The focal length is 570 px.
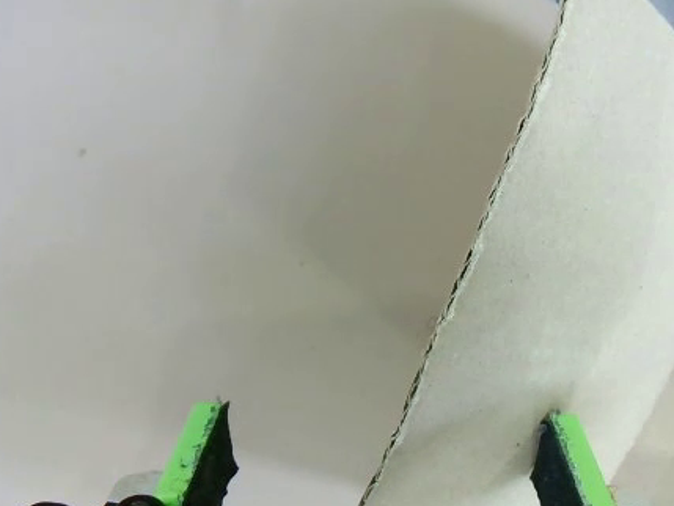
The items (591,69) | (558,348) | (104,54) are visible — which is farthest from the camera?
(104,54)

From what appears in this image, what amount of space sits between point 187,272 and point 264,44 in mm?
114

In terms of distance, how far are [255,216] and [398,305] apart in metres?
0.08

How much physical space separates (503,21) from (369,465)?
0.24 metres

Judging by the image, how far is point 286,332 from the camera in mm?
281

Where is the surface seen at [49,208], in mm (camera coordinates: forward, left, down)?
(262, 145, -24)

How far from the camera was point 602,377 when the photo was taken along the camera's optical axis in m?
0.14

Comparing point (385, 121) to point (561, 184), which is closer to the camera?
point (561, 184)

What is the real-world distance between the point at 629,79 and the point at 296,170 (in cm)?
17.3

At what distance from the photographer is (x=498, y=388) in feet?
0.40

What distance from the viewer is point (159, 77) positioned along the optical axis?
0.25m

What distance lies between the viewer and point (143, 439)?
0.29m

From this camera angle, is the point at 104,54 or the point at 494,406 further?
the point at 104,54

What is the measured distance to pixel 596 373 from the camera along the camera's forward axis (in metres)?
0.14

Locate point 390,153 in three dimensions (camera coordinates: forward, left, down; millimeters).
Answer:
(261, -25, -46)

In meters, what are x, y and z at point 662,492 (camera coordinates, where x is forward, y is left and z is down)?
(0.311, -0.216, 0.157)

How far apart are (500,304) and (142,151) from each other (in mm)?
199

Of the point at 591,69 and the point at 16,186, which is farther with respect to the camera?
the point at 16,186

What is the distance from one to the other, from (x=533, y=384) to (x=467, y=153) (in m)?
0.16

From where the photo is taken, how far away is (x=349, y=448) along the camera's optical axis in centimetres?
29.9

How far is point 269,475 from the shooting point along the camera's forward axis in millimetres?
302

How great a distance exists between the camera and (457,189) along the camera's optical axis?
0.27 m

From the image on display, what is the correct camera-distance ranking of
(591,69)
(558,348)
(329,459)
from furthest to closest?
(329,459) → (558,348) → (591,69)
